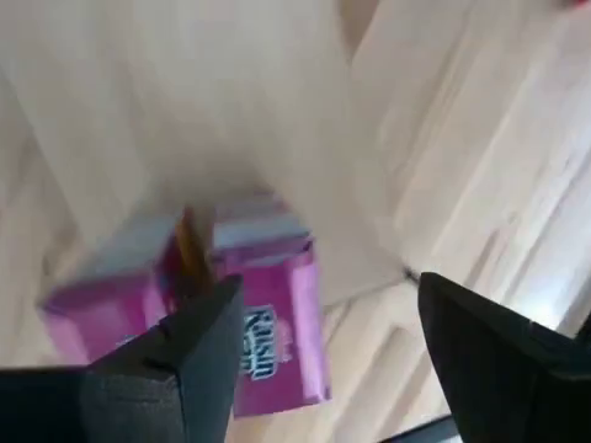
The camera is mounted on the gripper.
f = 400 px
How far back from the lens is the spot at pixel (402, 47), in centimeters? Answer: 30.2 centimeters, roughly.
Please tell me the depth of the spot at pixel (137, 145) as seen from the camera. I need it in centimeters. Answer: That's 25.0 centimeters.
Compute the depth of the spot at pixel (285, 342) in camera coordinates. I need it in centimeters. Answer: It's about 15.1 centimeters away.
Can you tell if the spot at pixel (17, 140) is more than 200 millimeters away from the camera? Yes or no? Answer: yes
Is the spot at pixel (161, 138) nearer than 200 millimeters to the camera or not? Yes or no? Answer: no
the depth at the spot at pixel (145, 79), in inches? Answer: 9.5 inches or so.
